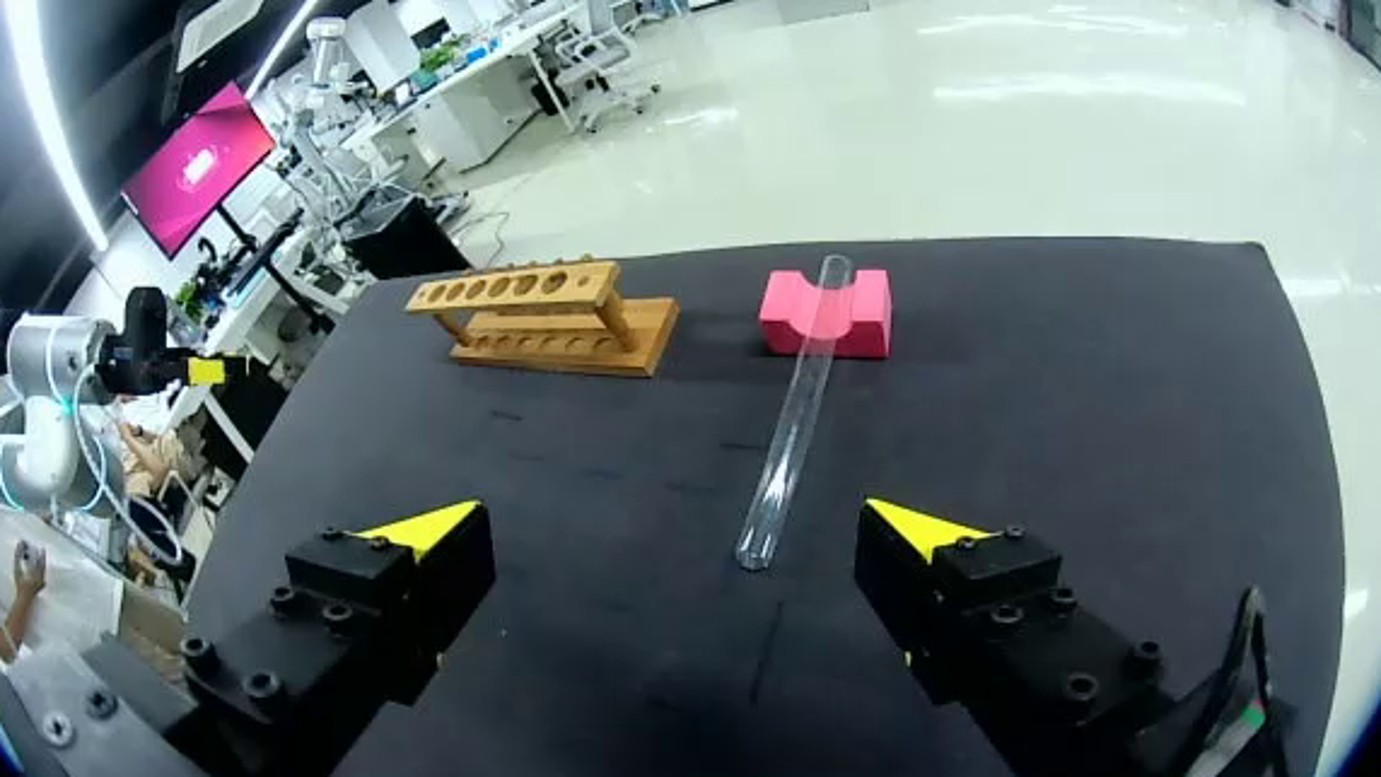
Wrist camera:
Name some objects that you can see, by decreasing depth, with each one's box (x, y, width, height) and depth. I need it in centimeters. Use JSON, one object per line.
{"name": "white desk", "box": [340, 7, 235, 143], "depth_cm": 292.4}
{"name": "wooden test tube rack", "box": [406, 261, 272, 115], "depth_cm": 39.3}
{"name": "pink block", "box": [761, 268, 130, 92], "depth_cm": 29.3}
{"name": "clear glass test tube", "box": [734, 253, 118, 319], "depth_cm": 25.6}

